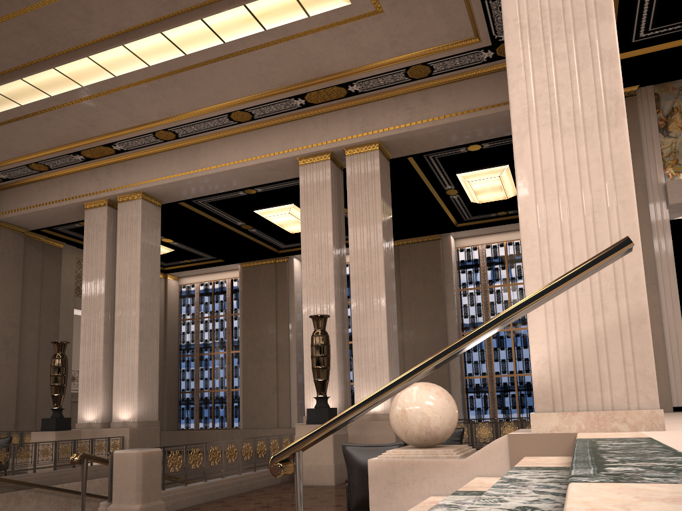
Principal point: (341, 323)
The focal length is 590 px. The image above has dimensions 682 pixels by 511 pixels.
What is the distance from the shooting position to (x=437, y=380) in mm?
17203

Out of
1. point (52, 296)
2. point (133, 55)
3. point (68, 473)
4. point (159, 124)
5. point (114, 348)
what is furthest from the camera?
point (52, 296)

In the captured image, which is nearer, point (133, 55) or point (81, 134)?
point (133, 55)

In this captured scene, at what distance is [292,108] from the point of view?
1184 cm

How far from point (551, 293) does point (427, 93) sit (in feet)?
29.4

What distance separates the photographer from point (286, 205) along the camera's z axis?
15108 mm

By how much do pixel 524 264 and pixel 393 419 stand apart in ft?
4.64

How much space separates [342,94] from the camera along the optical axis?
11.4 meters

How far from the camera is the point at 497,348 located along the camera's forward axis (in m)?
17.3

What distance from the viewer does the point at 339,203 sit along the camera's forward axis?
12098mm

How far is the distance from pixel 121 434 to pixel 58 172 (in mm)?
6743

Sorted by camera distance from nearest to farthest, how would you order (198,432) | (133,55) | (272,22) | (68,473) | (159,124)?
1. (272,22)
2. (133,55)
3. (68,473)
4. (159,124)
5. (198,432)

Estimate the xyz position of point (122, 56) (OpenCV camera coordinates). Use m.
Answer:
(-3.76, -4.58, 10.08)

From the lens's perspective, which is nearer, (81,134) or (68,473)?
(68,473)

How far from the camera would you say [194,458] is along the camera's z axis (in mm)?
7876

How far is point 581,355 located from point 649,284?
6.72 metres

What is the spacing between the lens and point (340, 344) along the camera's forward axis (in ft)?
37.6

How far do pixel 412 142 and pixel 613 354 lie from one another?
8822mm

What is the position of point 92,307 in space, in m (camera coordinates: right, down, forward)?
(-5.82, -0.35, 13.73)

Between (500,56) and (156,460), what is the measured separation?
345 inches

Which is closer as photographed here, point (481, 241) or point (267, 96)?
point (267, 96)

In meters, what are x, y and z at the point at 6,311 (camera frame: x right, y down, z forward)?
(-8.67, -0.30, 15.20)

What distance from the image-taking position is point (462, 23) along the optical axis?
31.2 ft
